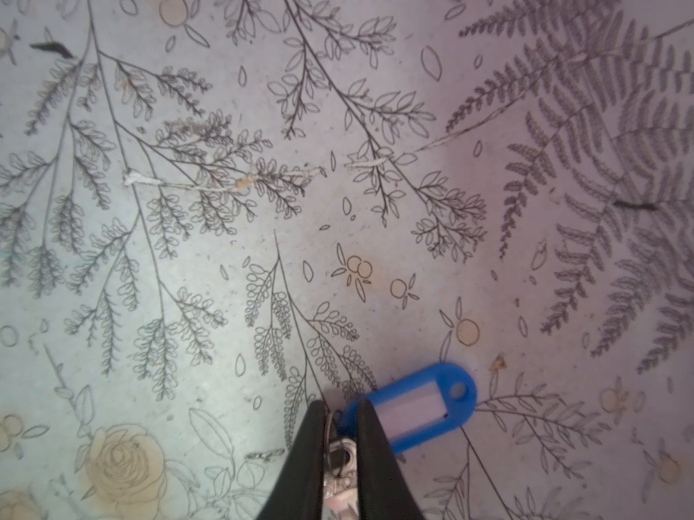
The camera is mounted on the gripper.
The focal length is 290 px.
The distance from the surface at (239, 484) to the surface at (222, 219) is three inches.
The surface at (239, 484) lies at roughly four inches from the camera.
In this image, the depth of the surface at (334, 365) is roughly four inches.
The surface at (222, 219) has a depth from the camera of four inches.
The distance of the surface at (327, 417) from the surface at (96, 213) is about four inches.
